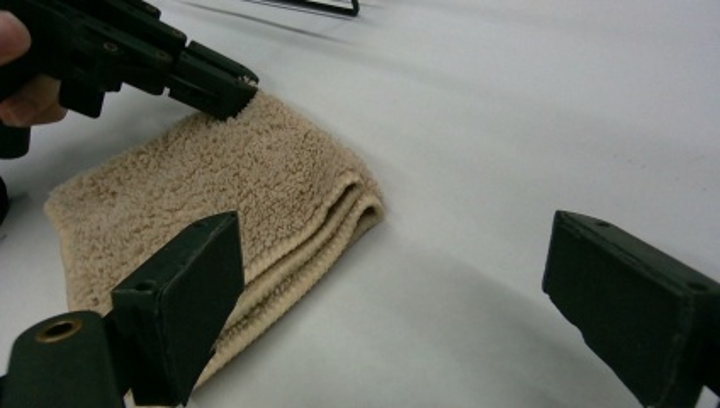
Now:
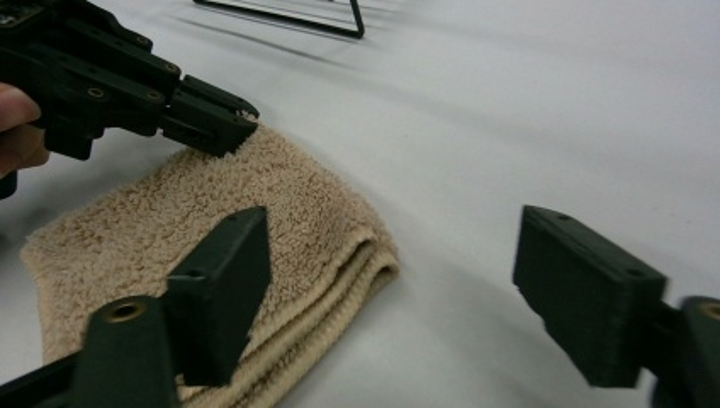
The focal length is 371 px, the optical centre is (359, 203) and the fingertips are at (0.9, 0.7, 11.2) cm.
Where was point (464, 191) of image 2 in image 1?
[446, 146]
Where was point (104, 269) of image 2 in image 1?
[118, 218]
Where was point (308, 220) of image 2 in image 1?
[302, 170]
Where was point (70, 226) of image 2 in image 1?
[87, 183]
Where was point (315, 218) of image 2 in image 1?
[309, 169]
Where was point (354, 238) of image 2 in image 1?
[342, 182]
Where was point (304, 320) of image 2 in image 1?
[298, 255]
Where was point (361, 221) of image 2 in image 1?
[349, 167]
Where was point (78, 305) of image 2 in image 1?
[96, 248]
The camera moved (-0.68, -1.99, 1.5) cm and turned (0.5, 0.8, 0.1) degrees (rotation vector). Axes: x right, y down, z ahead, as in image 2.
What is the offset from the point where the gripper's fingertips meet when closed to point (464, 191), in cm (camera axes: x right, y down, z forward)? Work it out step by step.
Same point in image 1: (446, 146)
Lens distortion: small
With the camera's turn undone = (446, 146) rotated by (-0.5, -0.8, -0.1) degrees = (440, 149)
Shift in y = 149 - 191 = -42 px
Pixels from centre = 149 - 203 = -54 px
Depth = (focal length * move down - pixels from centre * move ahead) / shift = (371 * (-1.99) - (-54) * 1.5) / (-42) = (-738.29 - (-81)) / (-42) = -657.29 / (-42) = 15.6 cm
Right of the camera = (x - centre x) * depth / focal length = (464 - 359) * 15.6 / 371 = 4.4 cm
Down from the camera = (y - centre y) * depth / focal length = (191 - 203) * 15.6 / 371 = -0.5 cm
Offset = (right, down, depth) - fingertips = (4.4, -0.5, 15.6) - (0.9, 0.7, 11.2) = (3.5, -1.2, 4.4) cm
Would closing now pinch that exact spot? no
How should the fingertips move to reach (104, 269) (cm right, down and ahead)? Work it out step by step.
Same point in image 1: (118, 218)
Lens distortion: small
With the camera's turn undone = (118, 218) rotated by (-0.5, -0.8, -0.1) degrees = (110, 222)
Shift in y = 222 - 269 = -47 px
Pixels from centre = 222 - 203 = 19 px
Depth = (focal length * move down - pixels from centre * move ahead) / shift = (371 * (-1.99) - 19 * 1.5) / (-47) = (-738.29 - 28.5) / (-47) = -766.79 / (-47) = 16.3 cm
Right of the camera = (x - centre x) * depth / focal length = (104 - 359) * 16.3 / 371 = -11.2 cm
Down from the camera = (y - centre y) * depth / focal length = (269 - 203) * 16.3 / 371 = 2.9 cm
Offset = (right, down, depth) - fingertips = (-11.2, 2.9, 16.3) - (0.9, 0.7, 11.2) = (-12.1, 2.2, 5.1) cm
Would closing now pinch that exact spot? no
